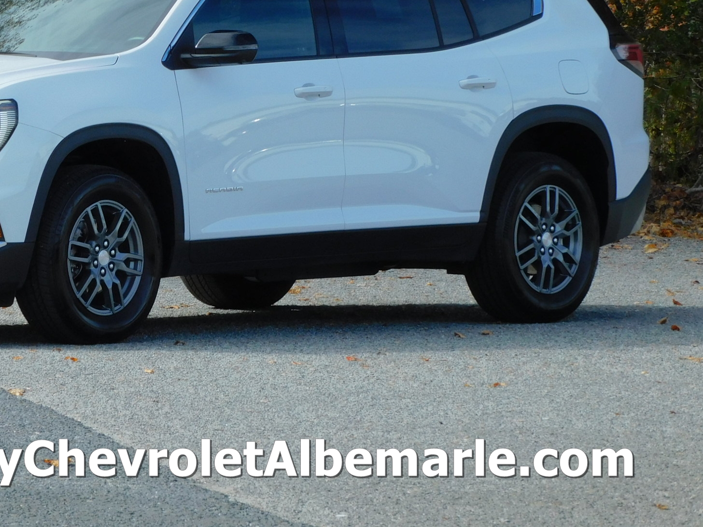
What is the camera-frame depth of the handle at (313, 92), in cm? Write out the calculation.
Edges: (294, 91), (332, 92)
Actual size across the view ~ 16.9 cm
Apparent size = sqrt((332 - 294)**2 + (92 - 91)**2) = 38 px
Focal length ~ 9510 px
Depth = focal length * actual size / apparent size = 9510 * 16.9 / 38 = 4229.4 cm
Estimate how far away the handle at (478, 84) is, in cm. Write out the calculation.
Edges: (459, 83), (496, 83)
Actual size across the view ~ 17.0 cm
Apparent size = 496 - 459 = 37 px
Depth = focal length * actual size / apparent size = 9510 * 17.0 / 37 = 4369.5 cm
